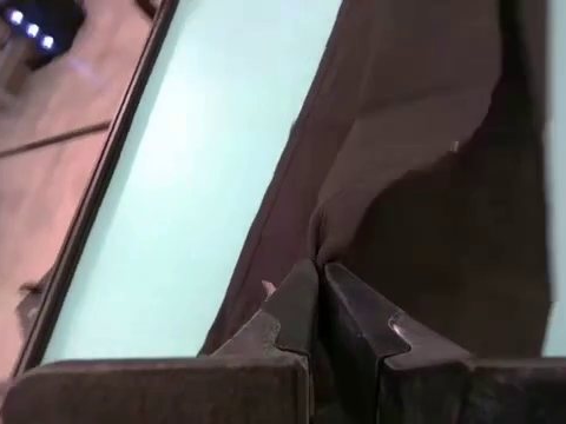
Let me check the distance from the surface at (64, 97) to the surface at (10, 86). Approximately 72.1 cm.
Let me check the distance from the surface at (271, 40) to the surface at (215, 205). Approximately 21.5 cm.
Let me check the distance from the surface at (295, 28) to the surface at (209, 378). Approximately 46.5 cm.
